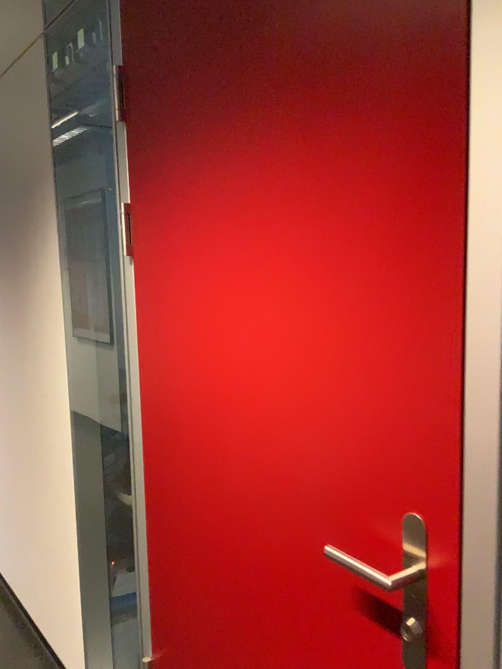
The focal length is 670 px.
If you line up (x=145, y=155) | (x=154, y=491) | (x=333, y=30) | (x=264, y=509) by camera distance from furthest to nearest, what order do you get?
(x=154, y=491), (x=145, y=155), (x=264, y=509), (x=333, y=30)

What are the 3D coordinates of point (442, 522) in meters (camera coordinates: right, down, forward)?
(0.24, 0.24, 0.85)

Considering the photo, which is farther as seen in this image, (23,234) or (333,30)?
(23,234)

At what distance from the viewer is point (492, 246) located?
75cm

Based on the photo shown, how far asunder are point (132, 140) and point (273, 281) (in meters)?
0.59

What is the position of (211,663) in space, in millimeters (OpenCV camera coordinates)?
(-84, 696, 1392)

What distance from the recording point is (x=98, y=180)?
6.57 feet

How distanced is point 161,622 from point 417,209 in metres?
1.23

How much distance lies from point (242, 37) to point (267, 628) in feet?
3.39

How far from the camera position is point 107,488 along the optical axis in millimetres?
2071

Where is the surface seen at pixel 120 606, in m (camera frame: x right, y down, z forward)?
(-0.36, 0.75, 1.81)

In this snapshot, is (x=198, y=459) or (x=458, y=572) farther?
(x=198, y=459)

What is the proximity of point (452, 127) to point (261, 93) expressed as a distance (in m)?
0.40

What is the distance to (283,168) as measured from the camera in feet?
3.48

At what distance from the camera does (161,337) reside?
58.2 inches

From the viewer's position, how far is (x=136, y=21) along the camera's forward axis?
4.76 feet

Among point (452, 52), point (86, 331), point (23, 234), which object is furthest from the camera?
point (23, 234)

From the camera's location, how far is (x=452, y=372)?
0.81 m

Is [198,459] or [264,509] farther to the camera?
[198,459]

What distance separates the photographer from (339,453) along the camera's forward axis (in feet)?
3.30

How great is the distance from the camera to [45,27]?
6.39ft

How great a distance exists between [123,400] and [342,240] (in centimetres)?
125

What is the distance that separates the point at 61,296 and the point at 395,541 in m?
1.40
